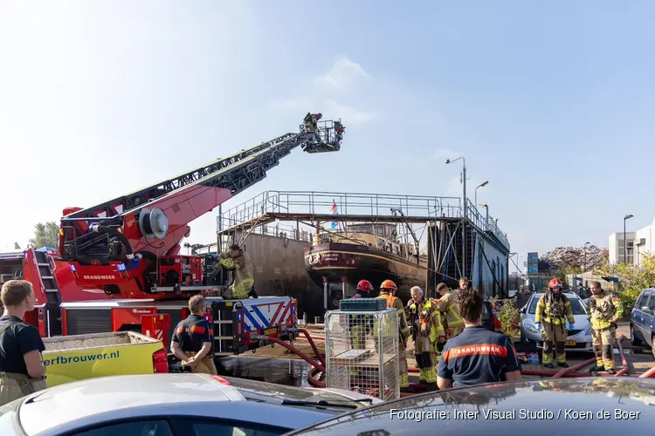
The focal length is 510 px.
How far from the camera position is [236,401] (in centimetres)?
259

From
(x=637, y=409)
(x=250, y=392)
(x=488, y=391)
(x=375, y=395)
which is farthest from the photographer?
(x=375, y=395)

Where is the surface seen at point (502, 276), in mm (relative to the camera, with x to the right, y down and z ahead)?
(14153, 4765, 40875)

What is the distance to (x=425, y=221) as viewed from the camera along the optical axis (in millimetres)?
22438

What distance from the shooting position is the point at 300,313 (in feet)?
84.7

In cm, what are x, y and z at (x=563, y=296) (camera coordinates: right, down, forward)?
(442, 146, 946)

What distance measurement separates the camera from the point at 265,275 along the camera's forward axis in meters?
23.6

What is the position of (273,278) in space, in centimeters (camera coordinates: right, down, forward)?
(-261, 295, 2459)

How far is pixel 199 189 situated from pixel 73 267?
104 inches

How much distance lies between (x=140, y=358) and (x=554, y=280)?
7457mm

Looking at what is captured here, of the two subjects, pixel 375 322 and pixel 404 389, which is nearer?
pixel 375 322

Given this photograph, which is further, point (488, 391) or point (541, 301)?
point (541, 301)

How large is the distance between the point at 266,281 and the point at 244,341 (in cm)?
1551

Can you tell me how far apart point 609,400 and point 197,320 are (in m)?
4.67

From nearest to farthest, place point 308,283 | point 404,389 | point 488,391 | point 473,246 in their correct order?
1. point 488,391
2. point 404,389
3. point 473,246
4. point 308,283

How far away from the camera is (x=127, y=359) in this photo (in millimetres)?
4758

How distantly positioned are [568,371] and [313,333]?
8273 mm

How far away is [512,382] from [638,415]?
631mm

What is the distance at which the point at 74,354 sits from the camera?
15.1 ft

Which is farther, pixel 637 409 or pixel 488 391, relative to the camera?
pixel 488 391

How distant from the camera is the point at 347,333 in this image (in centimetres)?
609

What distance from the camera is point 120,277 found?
834cm

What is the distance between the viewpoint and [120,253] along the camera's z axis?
7871 millimetres
